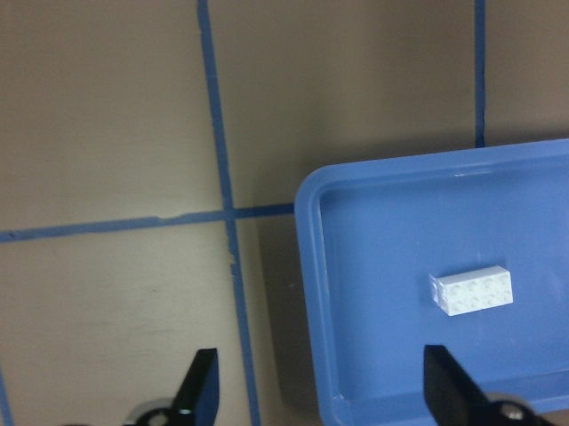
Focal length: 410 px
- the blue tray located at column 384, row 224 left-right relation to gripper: right
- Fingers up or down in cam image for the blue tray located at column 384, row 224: up
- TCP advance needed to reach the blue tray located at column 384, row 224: 23.9 centimetres
